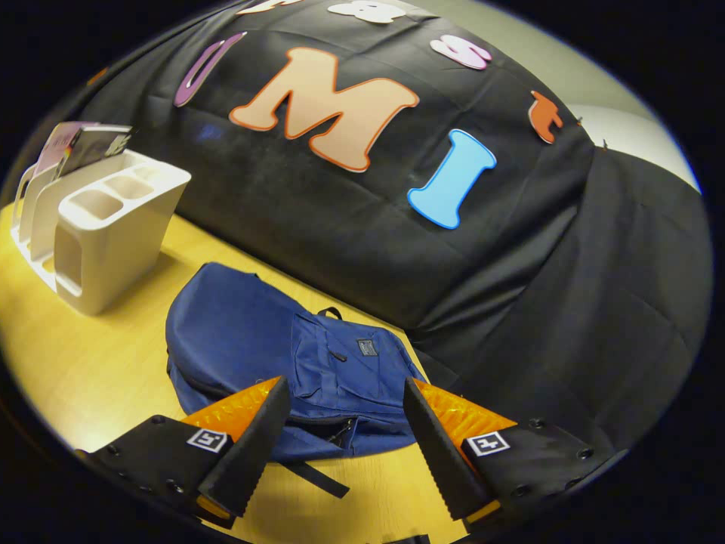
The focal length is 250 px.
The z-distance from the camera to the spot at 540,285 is 71 cm.
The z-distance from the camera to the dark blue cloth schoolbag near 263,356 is 22 cm.
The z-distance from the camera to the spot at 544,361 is 59 cm.
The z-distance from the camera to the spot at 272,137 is 45 cm.
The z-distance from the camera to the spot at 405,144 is 51 cm.
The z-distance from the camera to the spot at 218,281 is 26 cm.
